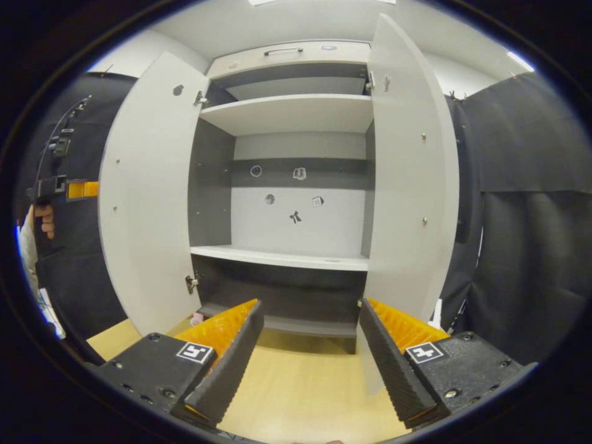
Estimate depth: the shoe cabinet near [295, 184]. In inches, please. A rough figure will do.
26
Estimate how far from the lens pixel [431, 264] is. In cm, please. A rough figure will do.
14
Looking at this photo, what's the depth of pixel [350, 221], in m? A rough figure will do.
0.65
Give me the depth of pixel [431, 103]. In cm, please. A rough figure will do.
12
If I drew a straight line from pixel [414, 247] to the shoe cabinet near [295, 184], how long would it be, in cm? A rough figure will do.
53
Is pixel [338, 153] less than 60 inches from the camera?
Yep.
